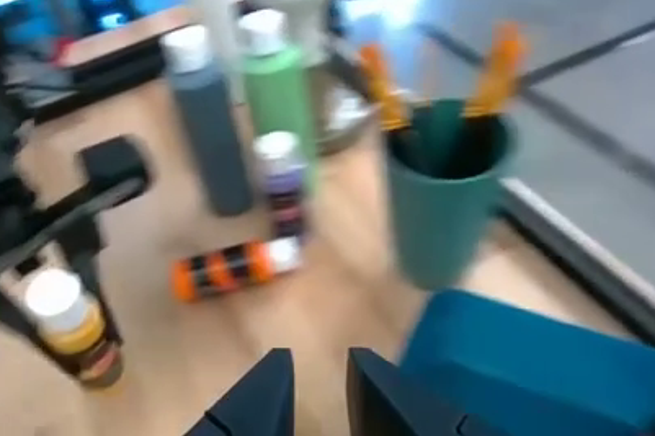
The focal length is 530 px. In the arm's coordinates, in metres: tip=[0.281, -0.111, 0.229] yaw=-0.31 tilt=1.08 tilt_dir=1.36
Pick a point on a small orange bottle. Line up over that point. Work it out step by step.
Small orange bottle: at (234, 268)
Where the gripper would land: below the picture
Offset right in the picture ≈ -0.084 m
Offset up in the picture ≈ 0.221 m
Picture right, in the arm's axes = (cos(yaw), sin(yaw)) = (cos(-0.31), sin(-0.31)) = (0.952, -0.305)
Picture up, in the arm's axes = (-sin(yaw), cos(yaw)) = (0.305, 0.952)
Move = offset right × picture right + offset up × picture up = -0.084 × (0.952, -0.305) + 0.221 × (0.305, 0.952) = (-0.013, 0.236) m
Target = tip + move = (0.281, -0.111) + (-0.013, 0.236) = (0.268, 0.125) m
Length of the move = √((-0.013)² + 0.236²) = 0.236 m
Lined up before moving (within 0.02 m)? 0.236 ≥ 0.02, so no
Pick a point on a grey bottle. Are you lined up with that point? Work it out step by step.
Grey bottle: at (208, 121)
Where the gripper would land: below the picture
Offset right in the picture ≈ -0.093 m
Offset up in the picture ≈ 0.313 m
Picture right, in the arm's axes = (cos(yaw), sin(yaw)) = (cos(-0.31), sin(-0.31)) = (0.952, -0.305)
Picture up, in the arm's axes = (-sin(yaw), cos(yaw)) = (0.305, 0.952)
Move = offset right × picture right + offset up × picture up = -0.093 × (0.952, -0.305) + 0.313 × (0.305, 0.952) = (0.007, 0.326) m
Target = tip + move = (0.281, -0.111) + (0.007, 0.326) = (0.288, 0.215) m
Length of the move = √(0.007² + 0.326²) = 0.326 m
Lined up (within 0.02 m)? 0.326 ≥ 0.02, so no
